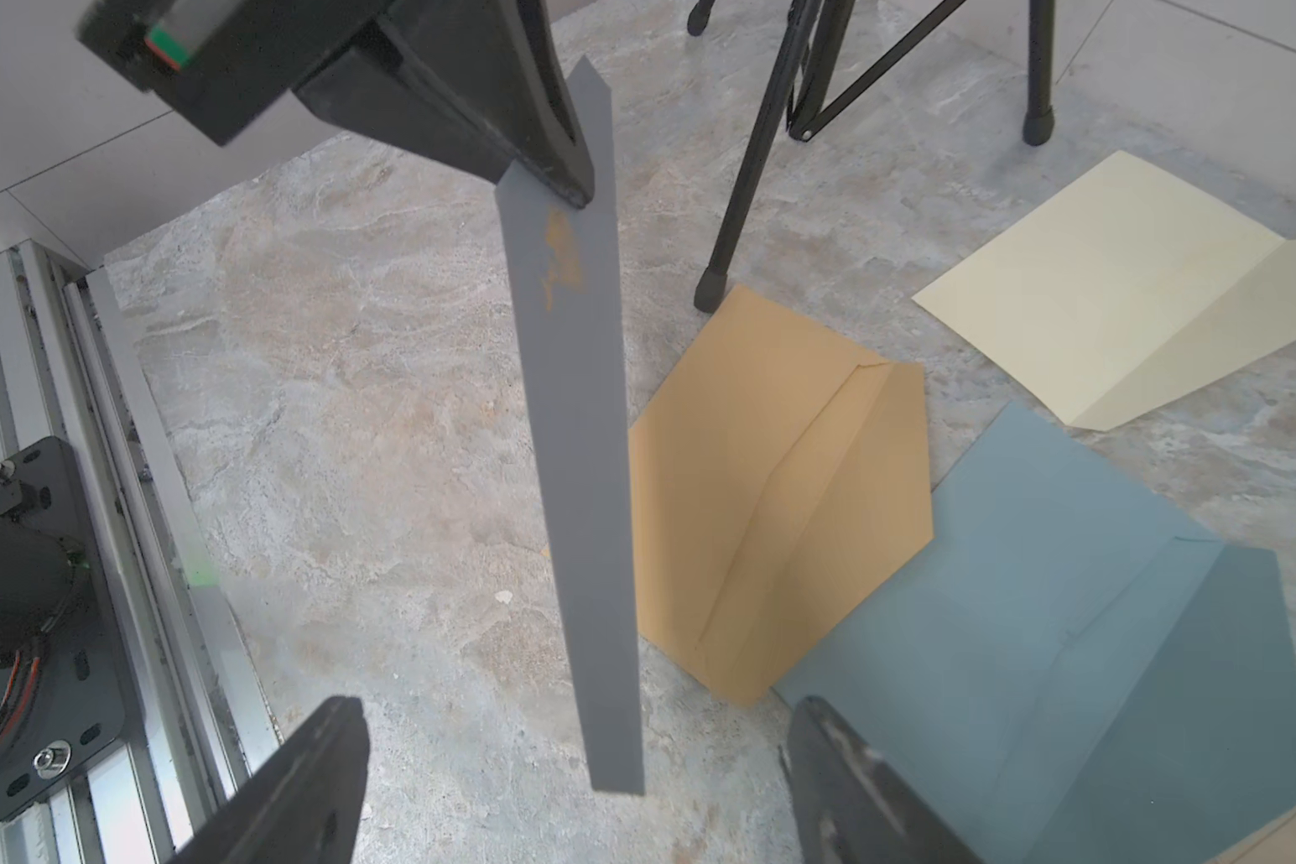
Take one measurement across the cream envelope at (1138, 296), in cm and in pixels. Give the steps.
Real span ≈ 15.2 cm
Opposite edges: (1063, 188), (1201, 386)
Span in the image = sqrt((1201 - 1063)^2 + (386 - 188)^2) = 241 px
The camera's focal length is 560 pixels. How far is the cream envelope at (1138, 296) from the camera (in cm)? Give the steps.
Depth = focal length * real span / span in the image = 560 * 15.2 / 241 = 35.3 cm
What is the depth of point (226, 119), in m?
0.118
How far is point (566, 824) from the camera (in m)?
0.259
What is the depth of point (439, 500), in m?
0.339
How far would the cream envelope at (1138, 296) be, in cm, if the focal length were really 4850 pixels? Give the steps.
Depth = focal length * real span / span in the image = 4850 * 15.2 / 241 = 305.9 cm
